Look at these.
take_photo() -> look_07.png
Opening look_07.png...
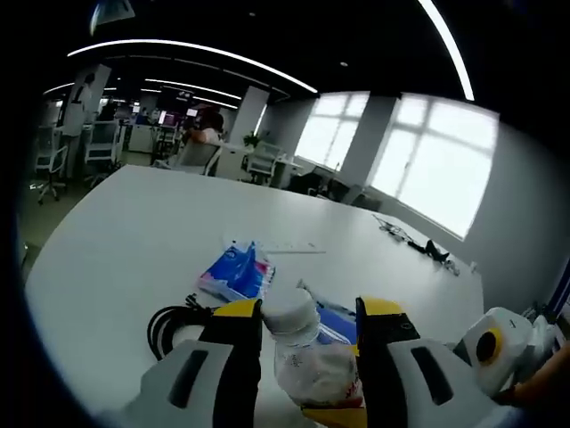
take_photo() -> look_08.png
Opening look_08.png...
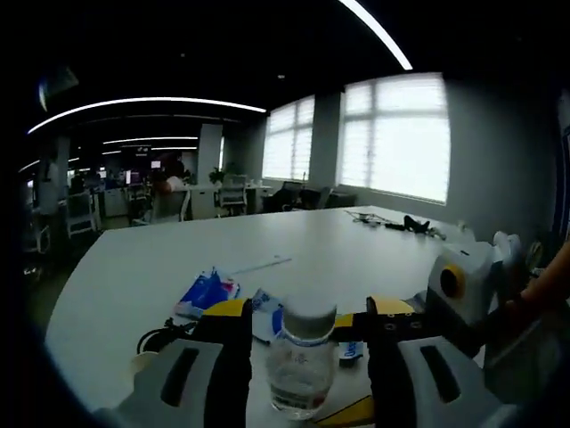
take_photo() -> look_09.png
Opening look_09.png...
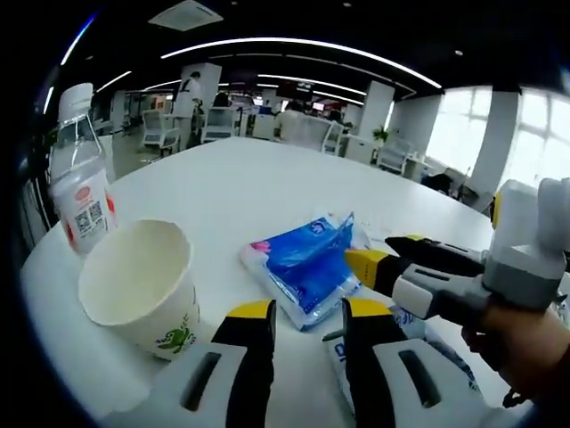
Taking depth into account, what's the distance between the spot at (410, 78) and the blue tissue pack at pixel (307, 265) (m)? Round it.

Approx. 5.5 metres

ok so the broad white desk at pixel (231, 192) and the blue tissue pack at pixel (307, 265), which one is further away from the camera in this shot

The broad white desk

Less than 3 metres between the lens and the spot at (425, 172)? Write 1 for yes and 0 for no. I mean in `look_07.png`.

1

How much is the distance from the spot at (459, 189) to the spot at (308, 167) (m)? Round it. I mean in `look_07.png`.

Approx. 3.0 metres

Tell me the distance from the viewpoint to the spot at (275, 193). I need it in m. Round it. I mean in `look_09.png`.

Approx. 0.3 metres

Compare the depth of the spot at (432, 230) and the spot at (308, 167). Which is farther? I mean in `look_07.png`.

The spot at (308, 167)

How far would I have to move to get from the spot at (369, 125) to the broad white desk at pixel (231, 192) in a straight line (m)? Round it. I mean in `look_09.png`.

Approx. 5.5 metres

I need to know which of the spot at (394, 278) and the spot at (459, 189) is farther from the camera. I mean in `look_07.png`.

The spot at (459, 189)

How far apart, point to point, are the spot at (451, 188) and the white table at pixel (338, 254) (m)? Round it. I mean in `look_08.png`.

Approx. 2.0 metres

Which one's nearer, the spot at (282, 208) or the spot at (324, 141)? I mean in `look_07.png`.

The spot at (282, 208)

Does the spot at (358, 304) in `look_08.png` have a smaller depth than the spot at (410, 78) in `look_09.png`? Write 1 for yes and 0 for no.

1

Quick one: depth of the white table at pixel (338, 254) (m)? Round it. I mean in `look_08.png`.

Approx. 0.6 metres

